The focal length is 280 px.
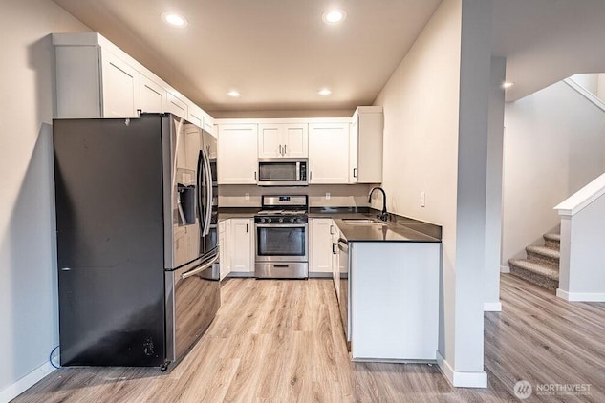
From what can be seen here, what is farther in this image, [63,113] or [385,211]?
[385,211]

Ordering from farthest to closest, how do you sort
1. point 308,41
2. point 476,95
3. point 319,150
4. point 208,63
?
point 319,150 > point 208,63 > point 308,41 > point 476,95

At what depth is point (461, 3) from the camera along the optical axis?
1.60 metres

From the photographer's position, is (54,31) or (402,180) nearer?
(54,31)

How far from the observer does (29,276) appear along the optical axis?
5.66 ft

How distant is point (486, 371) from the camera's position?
1861 mm

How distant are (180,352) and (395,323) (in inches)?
59.8

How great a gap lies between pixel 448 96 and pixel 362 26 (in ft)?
2.97

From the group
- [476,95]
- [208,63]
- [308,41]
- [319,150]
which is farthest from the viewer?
[319,150]

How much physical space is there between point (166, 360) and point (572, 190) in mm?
5587

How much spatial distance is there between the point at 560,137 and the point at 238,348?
17.0ft

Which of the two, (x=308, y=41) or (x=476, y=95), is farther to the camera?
(x=308, y=41)

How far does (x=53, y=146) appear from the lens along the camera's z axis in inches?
72.4

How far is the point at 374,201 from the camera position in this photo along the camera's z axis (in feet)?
13.2

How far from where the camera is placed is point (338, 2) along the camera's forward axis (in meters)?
1.86

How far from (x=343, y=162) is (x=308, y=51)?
1838 mm

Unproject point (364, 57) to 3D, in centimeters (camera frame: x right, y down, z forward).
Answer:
(59, -137, 264)

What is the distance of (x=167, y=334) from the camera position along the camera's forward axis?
186 centimetres

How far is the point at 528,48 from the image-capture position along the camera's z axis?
2492 millimetres

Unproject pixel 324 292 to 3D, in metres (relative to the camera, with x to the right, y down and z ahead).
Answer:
(0.27, 1.11, 3.35)

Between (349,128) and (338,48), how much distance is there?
165 cm

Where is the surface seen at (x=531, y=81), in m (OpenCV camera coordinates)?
(2.66, -1.39, 3.21)

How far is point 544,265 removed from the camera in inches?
147
